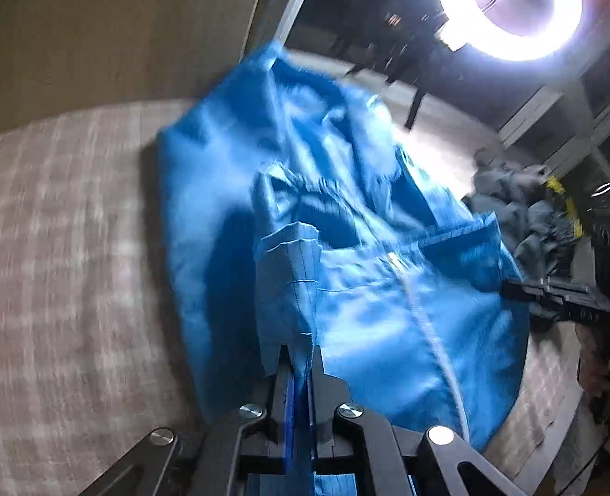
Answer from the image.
**Question:** In this picture, how far from the camera is the surface at [268, 46]?
A: 54 cm
B: 18 cm
C: 31 cm
**Answer:** C

**Question:** between the surface at [196, 153] and the surface at [345, 449] which is further from camera
A: the surface at [345, 449]
B: the surface at [196, 153]
**Answer:** B

**Question:** How far from the camera would you say the surface at [349, 468] is?
A: 6 cm
B: 3 cm
**Answer:** A

**Question:** Between the surface at [349, 468] and the surface at [167, 132], what's the distance?
A: 92 cm
B: 30 cm
C: 53 cm
**Answer:** B

**Question:** I'm trying to tell which is farther from the camera, the surface at [167, 132] or the surface at [197, 295].
A: the surface at [167, 132]
B: the surface at [197, 295]
**Answer:** A

**Question:** Depth estimate for the surface at [287, 160], please.
A: 13 cm
B: 29 cm
C: 61 cm
**Answer:** B

**Question:** distance the surface at [287, 160] and the surface at [196, 153]
A: 13 cm
B: 9 cm
C: 19 cm
**Answer:** B

**Question:** What is the Euclidean distance between the surface at [268, 46] and the surface at [197, 295]?
A: 46 cm
B: 93 cm
C: 65 cm
D: 32 cm
**Answer:** D

